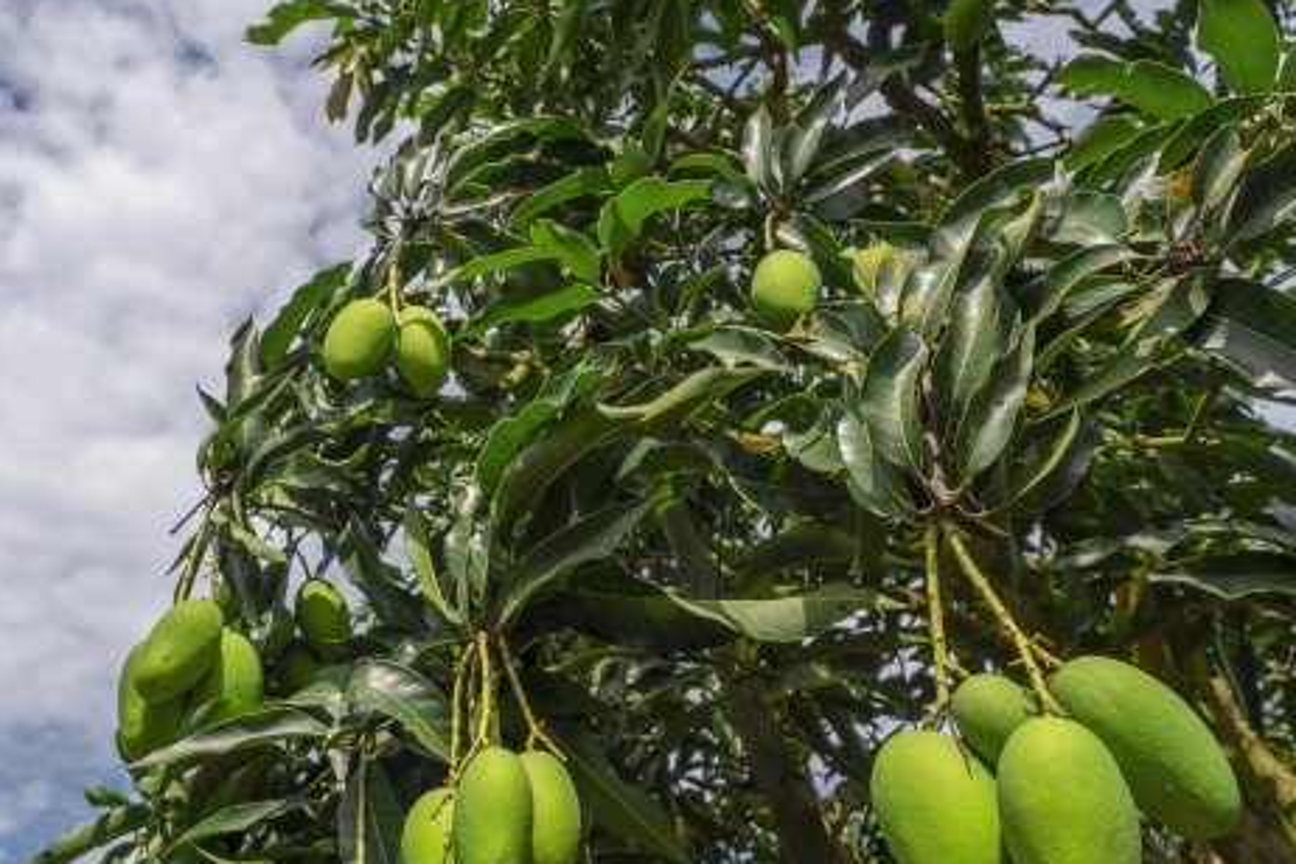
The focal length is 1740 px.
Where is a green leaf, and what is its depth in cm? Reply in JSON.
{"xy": [596, 436], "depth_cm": 108.3}
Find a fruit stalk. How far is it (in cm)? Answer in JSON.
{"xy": [1005, 624], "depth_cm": 88.1}
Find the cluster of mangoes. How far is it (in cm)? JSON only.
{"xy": [1050, 798], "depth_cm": 82.6}
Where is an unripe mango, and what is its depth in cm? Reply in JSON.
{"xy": [1070, 828], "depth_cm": 82.6}
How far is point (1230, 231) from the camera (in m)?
1.031
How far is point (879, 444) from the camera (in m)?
0.997
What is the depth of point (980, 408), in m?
1.000
